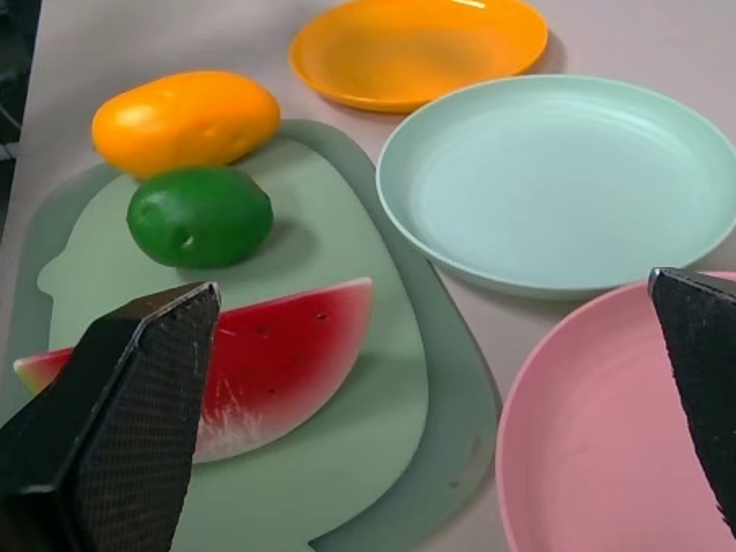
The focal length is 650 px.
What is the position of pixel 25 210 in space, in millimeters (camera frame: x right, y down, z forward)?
(-202, -38, 377)

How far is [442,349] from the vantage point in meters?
0.27

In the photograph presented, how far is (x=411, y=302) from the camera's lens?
0.29 meters

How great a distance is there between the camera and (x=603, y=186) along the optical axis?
33.9 cm

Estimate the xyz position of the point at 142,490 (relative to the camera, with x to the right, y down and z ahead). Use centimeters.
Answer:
(-2.5, 2.4, 7.1)

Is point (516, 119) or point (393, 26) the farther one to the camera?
point (393, 26)

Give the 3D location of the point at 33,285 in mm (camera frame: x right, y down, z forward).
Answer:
(-169, 5, 326)

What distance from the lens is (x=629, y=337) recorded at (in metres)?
0.25

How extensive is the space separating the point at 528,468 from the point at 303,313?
3.63 inches

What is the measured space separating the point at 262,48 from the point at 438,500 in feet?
1.31

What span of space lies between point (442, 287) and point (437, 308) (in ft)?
0.04

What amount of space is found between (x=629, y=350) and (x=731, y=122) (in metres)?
0.21

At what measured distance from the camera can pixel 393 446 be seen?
243mm

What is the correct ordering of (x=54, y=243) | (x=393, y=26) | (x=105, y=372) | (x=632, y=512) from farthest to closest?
(x=393, y=26), (x=54, y=243), (x=632, y=512), (x=105, y=372)

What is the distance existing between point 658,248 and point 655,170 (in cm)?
6.4

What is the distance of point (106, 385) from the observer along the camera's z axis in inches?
2.61

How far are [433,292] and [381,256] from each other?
36mm

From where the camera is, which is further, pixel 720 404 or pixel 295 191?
pixel 295 191

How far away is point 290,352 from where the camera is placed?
8.85 inches

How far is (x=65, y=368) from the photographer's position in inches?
2.76

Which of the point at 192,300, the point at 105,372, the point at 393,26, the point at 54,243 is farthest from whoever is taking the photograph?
the point at 393,26

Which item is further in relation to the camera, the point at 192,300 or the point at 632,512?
the point at 632,512

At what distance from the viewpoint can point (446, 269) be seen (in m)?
0.30
